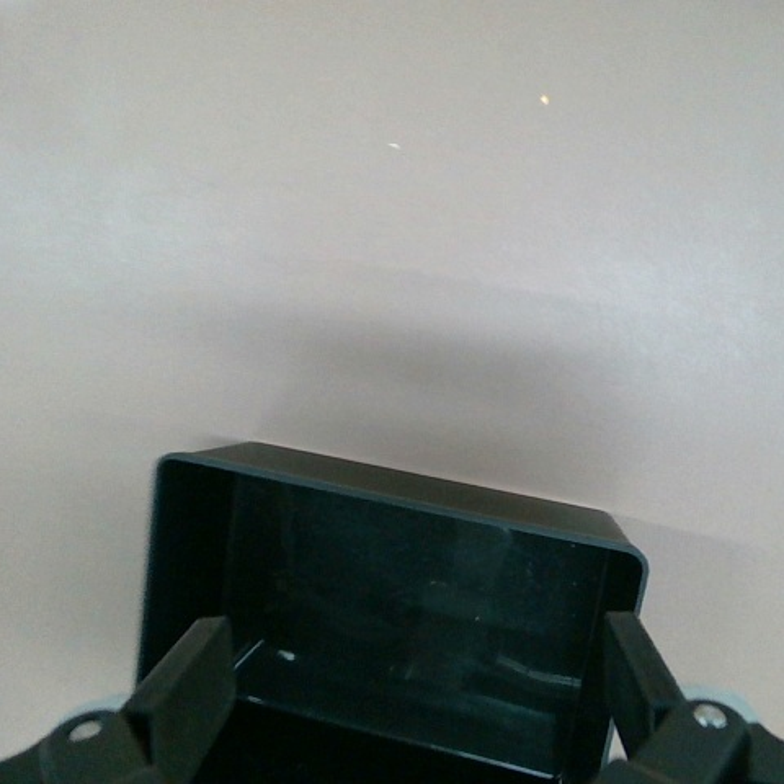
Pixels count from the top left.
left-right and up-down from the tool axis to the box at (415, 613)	2.2 cm left, 15.2 cm down
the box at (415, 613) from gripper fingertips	35.6 cm
